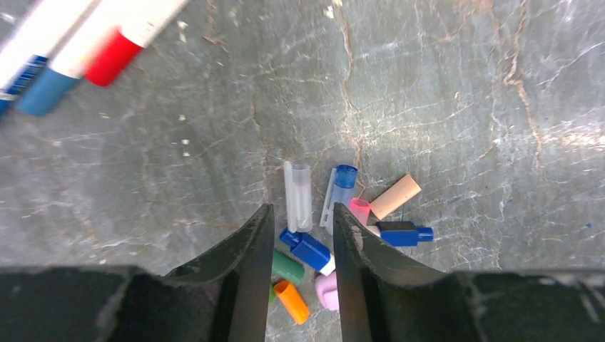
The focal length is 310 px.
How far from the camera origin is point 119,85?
16.3cm

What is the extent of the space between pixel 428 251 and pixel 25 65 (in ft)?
0.81

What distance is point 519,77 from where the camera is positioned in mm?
168

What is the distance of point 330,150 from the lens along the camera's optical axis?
7.03 inches

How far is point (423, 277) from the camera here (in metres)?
0.06

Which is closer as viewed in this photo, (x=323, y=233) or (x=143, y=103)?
(x=143, y=103)

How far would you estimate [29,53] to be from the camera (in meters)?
0.14

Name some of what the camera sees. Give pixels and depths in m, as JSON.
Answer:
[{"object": "table", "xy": [464, 85], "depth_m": 0.169}, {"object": "pen caps", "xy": [396, 197], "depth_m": 0.181}]

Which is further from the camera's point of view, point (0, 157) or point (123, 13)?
point (0, 157)

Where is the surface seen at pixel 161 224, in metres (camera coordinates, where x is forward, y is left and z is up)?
(0.191, 0.091, -0.033)

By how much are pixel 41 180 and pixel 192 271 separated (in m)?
0.17

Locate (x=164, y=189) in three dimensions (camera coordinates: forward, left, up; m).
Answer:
(0.184, 0.085, -0.011)

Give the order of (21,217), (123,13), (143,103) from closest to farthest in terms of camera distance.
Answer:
(123,13) → (143,103) → (21,217)

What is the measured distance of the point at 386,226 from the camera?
0.19 meters

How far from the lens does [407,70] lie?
0.541 feet

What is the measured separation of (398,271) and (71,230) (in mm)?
207

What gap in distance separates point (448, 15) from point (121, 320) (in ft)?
0.60

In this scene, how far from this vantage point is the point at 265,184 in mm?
185
